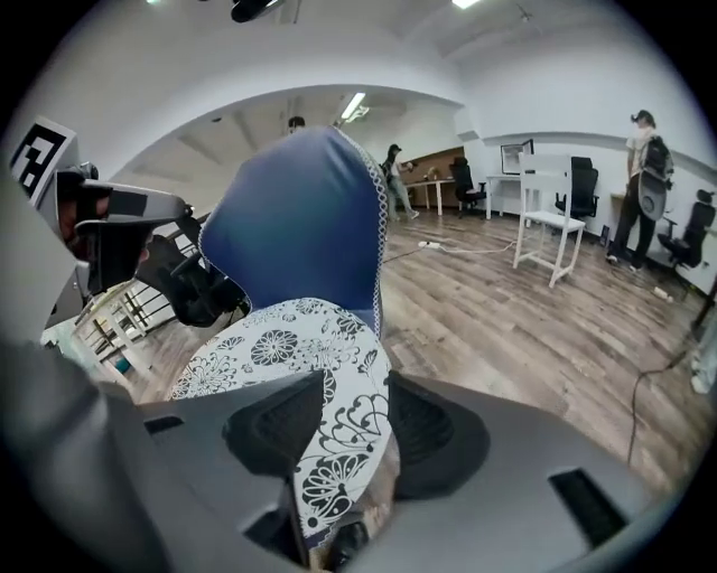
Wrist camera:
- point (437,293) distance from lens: 40.4 inches
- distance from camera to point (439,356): 26.1 inches
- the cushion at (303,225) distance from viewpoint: 11.0 inches
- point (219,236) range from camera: 12.7 inches
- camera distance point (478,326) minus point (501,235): -35.6 inches
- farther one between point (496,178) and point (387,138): point (387,138)
